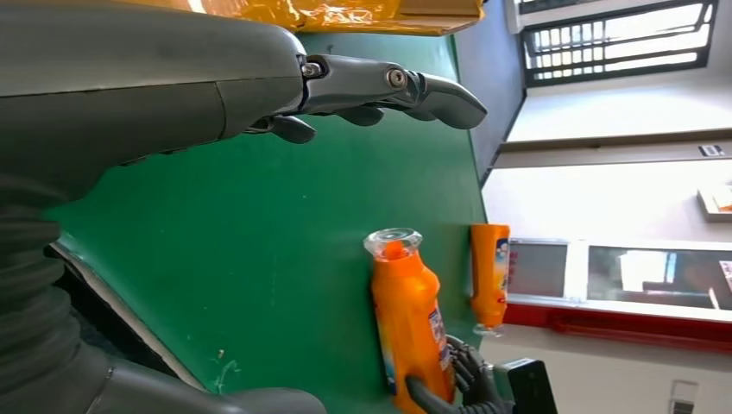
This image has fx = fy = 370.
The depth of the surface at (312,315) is 0.352 m.
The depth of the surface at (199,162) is 0.257 m.
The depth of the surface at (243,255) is 0.287 m.
